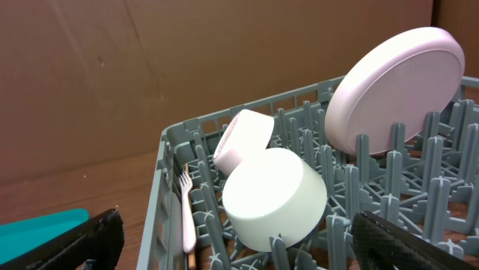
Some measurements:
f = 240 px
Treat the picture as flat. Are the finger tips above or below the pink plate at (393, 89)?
Below
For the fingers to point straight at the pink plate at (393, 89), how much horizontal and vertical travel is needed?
Right 17.8 cm, then up 0.2 cm
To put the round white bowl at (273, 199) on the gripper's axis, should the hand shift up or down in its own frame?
Down
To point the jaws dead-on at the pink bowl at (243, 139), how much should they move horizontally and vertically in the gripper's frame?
Right 0.7 cm, then down 7.6 cm
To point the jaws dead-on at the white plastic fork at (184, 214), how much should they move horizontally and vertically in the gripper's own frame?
Left 7.3 cm, then down 16.5 cm
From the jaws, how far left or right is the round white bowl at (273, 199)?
Right 3.4 cm
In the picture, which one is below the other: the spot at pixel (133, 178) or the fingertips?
The fingertips
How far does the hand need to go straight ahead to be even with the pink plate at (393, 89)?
About 20.3 cm
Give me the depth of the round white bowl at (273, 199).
About 23.4 cm
